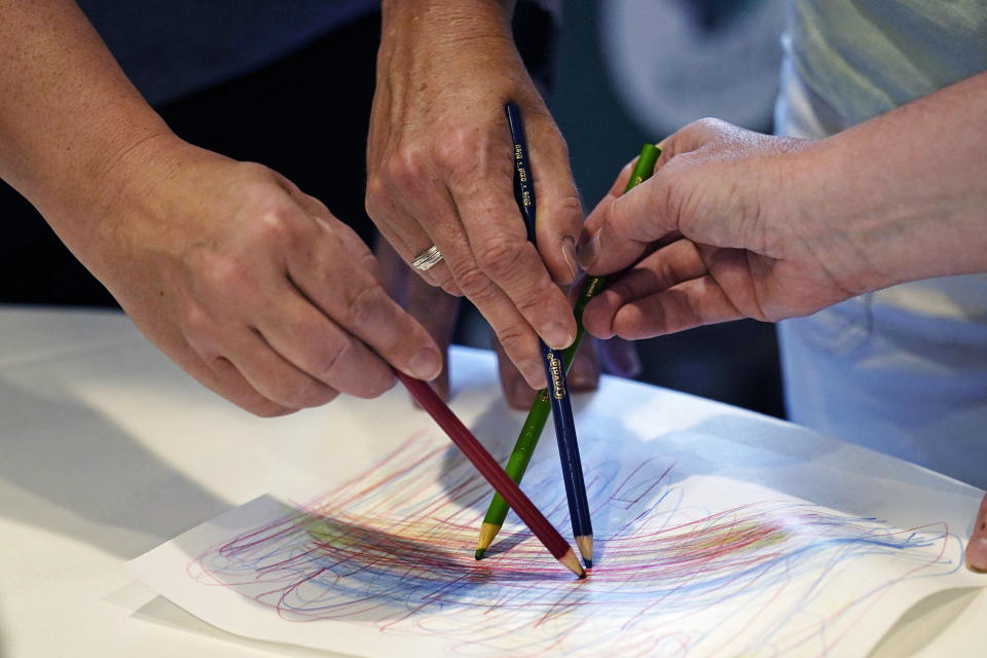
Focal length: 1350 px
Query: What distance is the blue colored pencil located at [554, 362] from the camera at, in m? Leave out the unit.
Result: 0.495
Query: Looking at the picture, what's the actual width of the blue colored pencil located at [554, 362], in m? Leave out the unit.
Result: 0.006
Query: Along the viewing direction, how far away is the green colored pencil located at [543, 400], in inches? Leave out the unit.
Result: 20.2
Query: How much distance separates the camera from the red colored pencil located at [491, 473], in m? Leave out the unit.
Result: 0.471
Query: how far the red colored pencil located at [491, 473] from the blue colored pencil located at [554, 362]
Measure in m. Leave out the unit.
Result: 0.051
